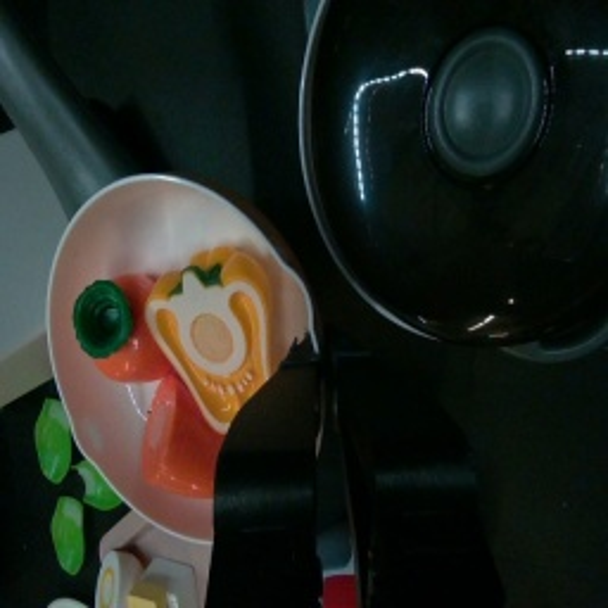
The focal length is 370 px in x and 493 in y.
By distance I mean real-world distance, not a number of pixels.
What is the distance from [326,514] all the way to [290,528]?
0.16m

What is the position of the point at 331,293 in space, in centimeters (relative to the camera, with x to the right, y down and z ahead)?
(1.3, -0.3, 19.0)

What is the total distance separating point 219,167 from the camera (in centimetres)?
19.6

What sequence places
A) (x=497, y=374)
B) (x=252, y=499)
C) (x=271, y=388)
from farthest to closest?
1. (x=497, y=374)
2. (x=271, y=388)
3. (x=252, y=499)

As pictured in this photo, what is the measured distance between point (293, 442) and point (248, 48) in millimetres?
156

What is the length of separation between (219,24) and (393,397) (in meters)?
0.16

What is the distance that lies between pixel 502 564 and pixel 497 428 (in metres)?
0.05

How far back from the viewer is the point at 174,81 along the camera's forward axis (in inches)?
7.72

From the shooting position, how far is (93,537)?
0.952 ft

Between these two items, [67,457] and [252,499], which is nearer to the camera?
[252,499]

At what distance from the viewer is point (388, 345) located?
0.610ft

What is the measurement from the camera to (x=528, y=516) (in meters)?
0.18

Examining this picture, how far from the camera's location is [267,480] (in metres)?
0.07

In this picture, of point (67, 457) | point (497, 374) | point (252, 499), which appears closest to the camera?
point (252, 499)

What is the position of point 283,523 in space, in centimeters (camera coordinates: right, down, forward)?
(-0.4, 3.2, 7.1)

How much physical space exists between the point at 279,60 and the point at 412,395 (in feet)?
0.46

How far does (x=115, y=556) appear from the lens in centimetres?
26.9

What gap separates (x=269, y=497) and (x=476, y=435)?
0.472 feet

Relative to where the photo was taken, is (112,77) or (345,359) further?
(112,77)

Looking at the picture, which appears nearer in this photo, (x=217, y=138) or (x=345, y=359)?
(x=345, y=359)

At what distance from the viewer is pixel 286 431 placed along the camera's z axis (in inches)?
3.13

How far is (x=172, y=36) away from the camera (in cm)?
19.2

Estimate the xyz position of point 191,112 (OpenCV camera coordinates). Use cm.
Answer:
(-6.1, -7.5, 19.6)
